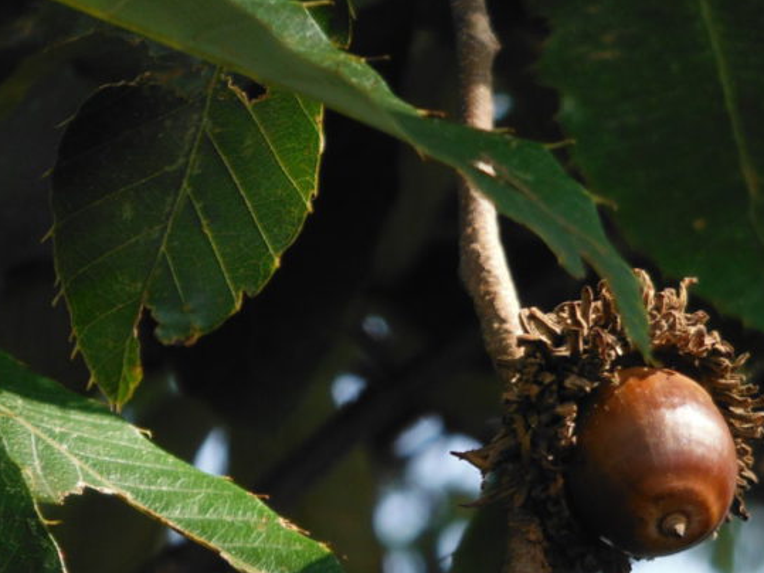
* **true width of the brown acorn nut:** 1.9 centimeters
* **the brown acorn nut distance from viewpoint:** 23.8 centimeters
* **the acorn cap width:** 2.9 centimeters
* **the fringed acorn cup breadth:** 3.2 centimeters
